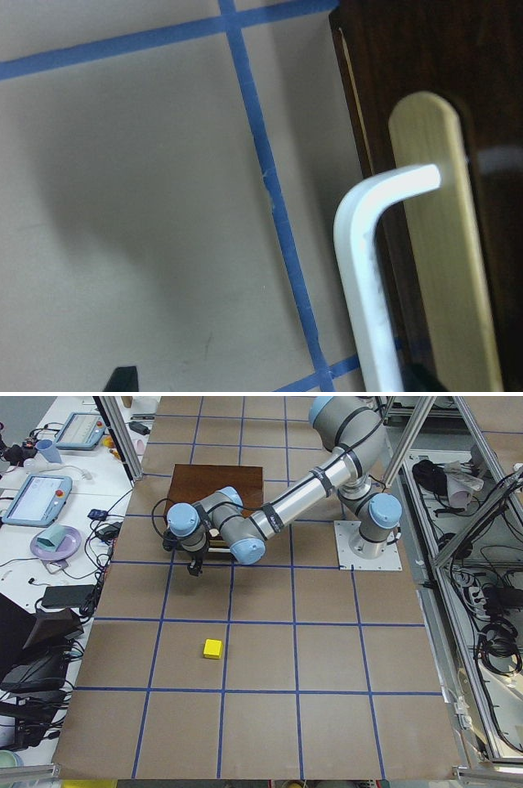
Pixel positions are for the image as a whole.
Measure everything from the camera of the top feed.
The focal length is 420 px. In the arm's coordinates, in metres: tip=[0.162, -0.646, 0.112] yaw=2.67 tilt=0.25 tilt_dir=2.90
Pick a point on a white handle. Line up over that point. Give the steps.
White handle: pixel (368, 301)
Going straight down, the gripper lands at: (209, 302)
Gap right in the picture ≈ 0.054 m
Gap up in the picture ≈ 0.019 m
Picture right, in the arm's axes = (cos(yaw), sin(yaw)) = (cos(2.67), sin(2.67)) = (-0.891, 0.454)
Picture up, in the arm's axes = (-sin(yaw), cos(yaw)) = (-0.454, -0.891)
Move = gap right × picture right + gap up × picture up = 0.054 × (-0.891, 0.454) + 0.019 × (-0.454, -0.891) = (-0.057, 0.008) m
Goal = tip + move = (0.162, -0.646) + (-0.057, 0.008) = (0.105, -0.638) m
Distance to move = √((-0.057)² + 0.008²) = 0.058 m
Lined up to begin with (within 0.02 m)? 0.058 ≥ 0.02, so no
